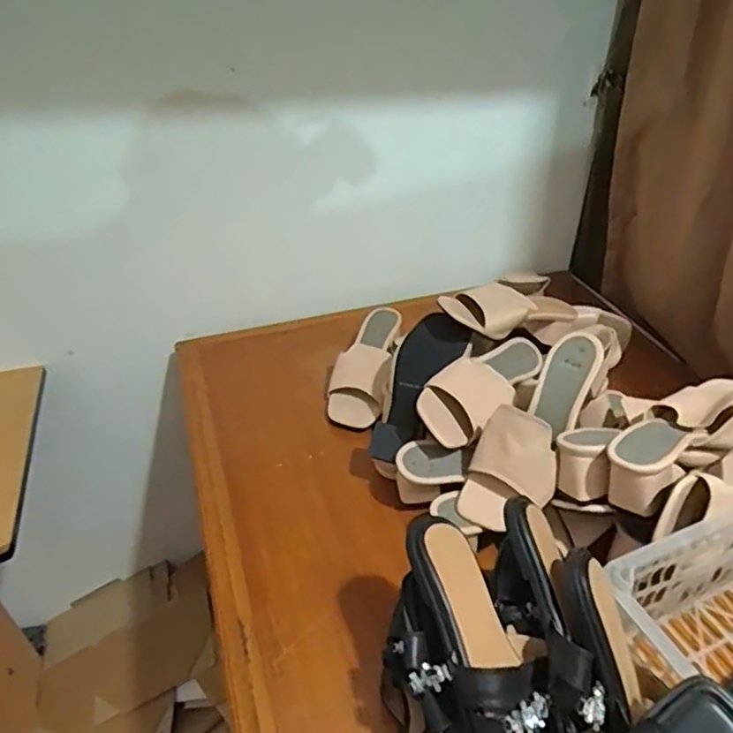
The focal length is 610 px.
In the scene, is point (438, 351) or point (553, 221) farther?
point (553, 221)

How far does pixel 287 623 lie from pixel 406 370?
1.149 ft

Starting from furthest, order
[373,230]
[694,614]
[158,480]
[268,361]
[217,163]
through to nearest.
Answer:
[158,480]
[373,230]
[268,361]
[217,163]
[694,614]

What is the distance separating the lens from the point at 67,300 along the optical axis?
904mm

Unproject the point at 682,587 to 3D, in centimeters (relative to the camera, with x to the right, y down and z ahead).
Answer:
(30.8, 21.6, 59.4)

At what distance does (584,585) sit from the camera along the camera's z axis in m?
0.471

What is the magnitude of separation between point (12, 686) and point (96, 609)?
0.843ft

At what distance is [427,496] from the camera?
0.725 m

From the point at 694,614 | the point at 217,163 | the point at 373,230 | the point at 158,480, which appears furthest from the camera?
the point at 158,480

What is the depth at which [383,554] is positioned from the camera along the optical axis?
2.332 ft

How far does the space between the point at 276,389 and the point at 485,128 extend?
590 millimetres

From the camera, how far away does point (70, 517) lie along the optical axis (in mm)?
1311

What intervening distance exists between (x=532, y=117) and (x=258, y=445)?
0.749 meters

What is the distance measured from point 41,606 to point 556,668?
1296 mm

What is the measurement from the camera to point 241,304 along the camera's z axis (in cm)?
105.4

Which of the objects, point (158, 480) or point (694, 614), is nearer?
point (694, 614)

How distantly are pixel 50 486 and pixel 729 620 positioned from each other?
119.8cm

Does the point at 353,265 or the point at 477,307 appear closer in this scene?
the point at 477,307

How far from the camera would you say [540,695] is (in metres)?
0.453

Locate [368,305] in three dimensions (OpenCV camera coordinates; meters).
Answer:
(0.004, -0.121, 1.201)

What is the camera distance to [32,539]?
130.1 centimetres

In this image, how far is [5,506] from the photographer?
100.4cm

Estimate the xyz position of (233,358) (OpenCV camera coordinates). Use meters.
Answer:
(-0.224, -0.014, 1.025)
